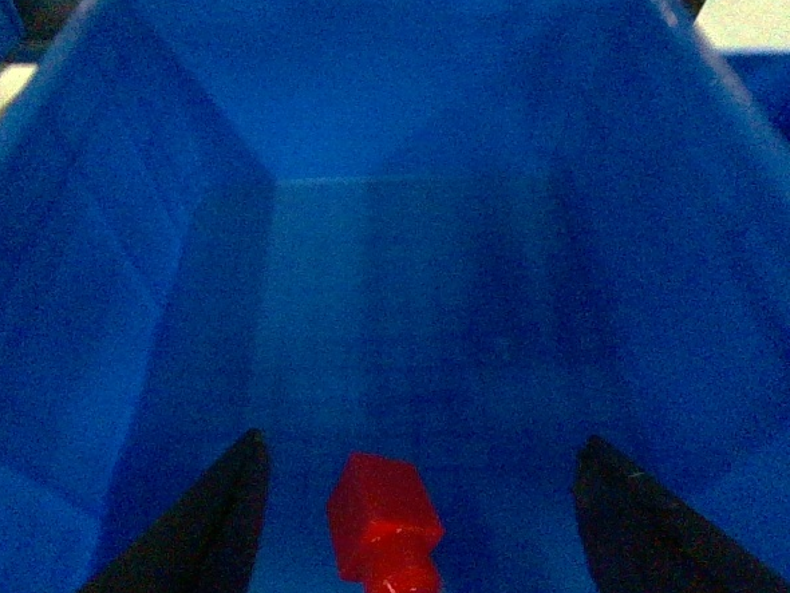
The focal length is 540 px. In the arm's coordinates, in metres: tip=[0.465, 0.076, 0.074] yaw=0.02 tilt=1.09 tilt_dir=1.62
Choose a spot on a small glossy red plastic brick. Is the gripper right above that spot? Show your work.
Small glossy red plastic brick: at (384, 533)
Where the gripper would land: (409, 548)
Offset right in the image ≈ -0.009 m
Offset up in the image ≈ 0.005 m
Image right, in the arm's axes = (cos(yaw), sin(yaw)) = (cos(0.02), sin(0.02)) = (1.000, 0.020)
Image up, in the arm's axes = (-sin(yaw), cos(yaw)) = (-0.020, 1.000)
Move = offset right × image right + offset up × image up = -0.009 × (1.000, 0.020) + 0.005 × (-0.020, 1.000) = (-0.009, 0.005) m
New position = tip + move = (0.465, 0.076) + (-0.009, 0.005) = (0.456, 0.081) m
Length of the move = √((-0.009)² + 0.005²) = 0.010 m
Lined up (within 0.02 m)? 0.010 < 0.02, so yes
